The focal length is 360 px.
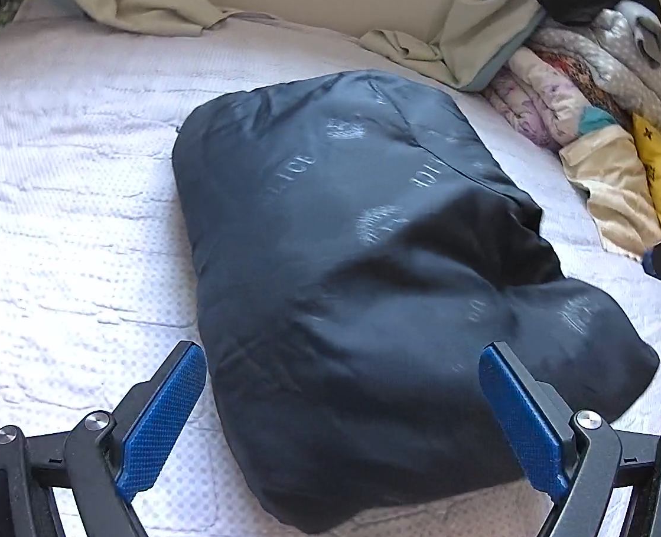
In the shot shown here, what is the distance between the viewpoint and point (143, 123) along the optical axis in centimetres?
36.7

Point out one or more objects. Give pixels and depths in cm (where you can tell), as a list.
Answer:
- dark navy puffy jacket (381, 270): 16.2 cm
- white bed (26, 199)

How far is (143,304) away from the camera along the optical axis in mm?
236

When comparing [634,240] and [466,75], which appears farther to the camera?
[466,75]

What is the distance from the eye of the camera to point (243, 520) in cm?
17.1

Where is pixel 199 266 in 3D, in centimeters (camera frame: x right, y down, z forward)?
(-8.1, -0.1, 21.4)

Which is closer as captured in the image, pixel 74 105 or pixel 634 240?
pixel 74 105

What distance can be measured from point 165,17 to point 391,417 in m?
0.80

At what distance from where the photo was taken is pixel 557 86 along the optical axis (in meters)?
0.62

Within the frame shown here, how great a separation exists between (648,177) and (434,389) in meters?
0.89

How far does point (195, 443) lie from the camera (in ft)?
0.63

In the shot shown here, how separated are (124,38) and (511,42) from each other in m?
0.87

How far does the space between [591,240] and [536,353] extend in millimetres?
473

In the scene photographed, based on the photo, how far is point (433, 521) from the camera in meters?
0.20

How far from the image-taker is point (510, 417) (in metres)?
0.09

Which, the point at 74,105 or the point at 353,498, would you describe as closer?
the point at 353,498

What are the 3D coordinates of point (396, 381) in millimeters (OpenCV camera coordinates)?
(26, 45, 137)

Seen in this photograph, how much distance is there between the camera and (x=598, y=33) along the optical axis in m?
0.53
